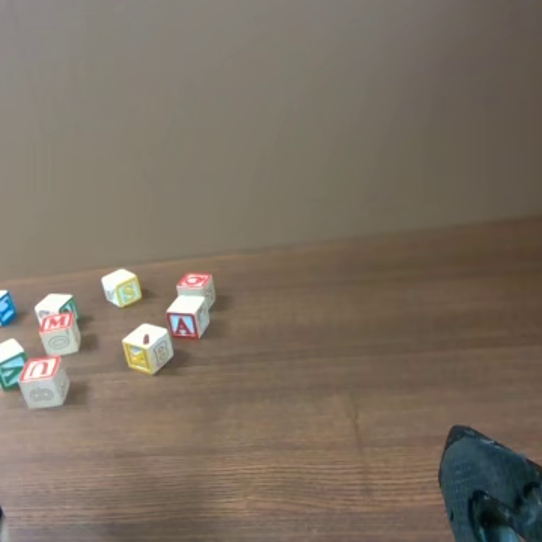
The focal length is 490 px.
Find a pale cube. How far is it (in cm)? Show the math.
Location: (148, 351)
Opposite edges: (129, 366), (166, 330)
Span in pixels = √((166 - 129)² + (366 - 330)²) = 52 px
Actual span ≈ 4.6 cm
Distance = focal length · actual span / span in pixels = 490 · 4.6 / 52 = 43.3 cm
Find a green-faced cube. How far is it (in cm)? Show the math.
Location: (5, 356)
Opposite edges: (0, 345), (17, 386)
Span in pixels = √((17 - 0)² + (386 - 345)²) = 44 px
Actual span ≈ 4.1 cm
Distance = focal length · actual span / span in pixels = 490 · 4.1 / 44 = 45.7 cm
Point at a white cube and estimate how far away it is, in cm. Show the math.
Location: (45, 383)
Opposite edges: (20, 386), (69, 378)
Span in pixels = √((69 - 20)² + (386 - 378)²) = 50 px
Actual span ≈ 3.9 cm
Distance = focal length · actual span / span in pixels = 490 · 3.9 / 50 = 38.2 cm
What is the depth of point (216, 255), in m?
0.631
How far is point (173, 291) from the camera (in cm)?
55.7
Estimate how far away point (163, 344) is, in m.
0.426
